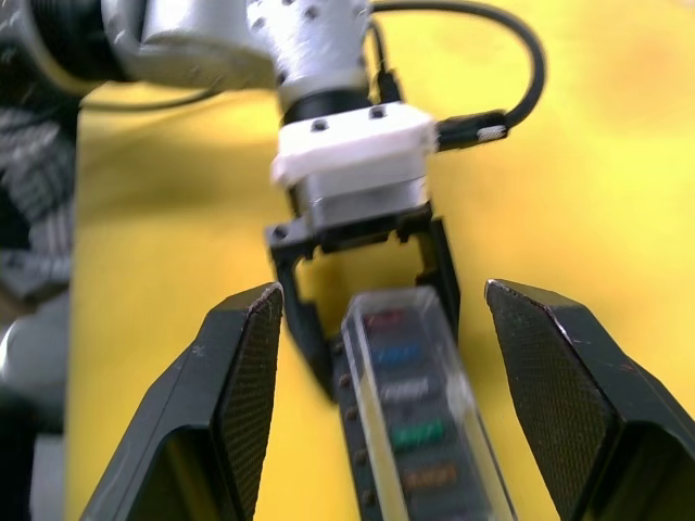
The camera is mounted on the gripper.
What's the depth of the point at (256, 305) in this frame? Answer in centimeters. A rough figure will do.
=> The camera is 8 cm from the point at (256, 305).
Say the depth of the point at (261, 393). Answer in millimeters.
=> Approximately 79 mm.
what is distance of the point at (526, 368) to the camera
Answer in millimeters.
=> Somewhere near 85 mm.
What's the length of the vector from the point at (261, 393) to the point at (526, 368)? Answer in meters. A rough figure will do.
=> Around 0.05 m.
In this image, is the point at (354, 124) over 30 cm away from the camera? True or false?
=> false
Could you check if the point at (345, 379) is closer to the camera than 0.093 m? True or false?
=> false
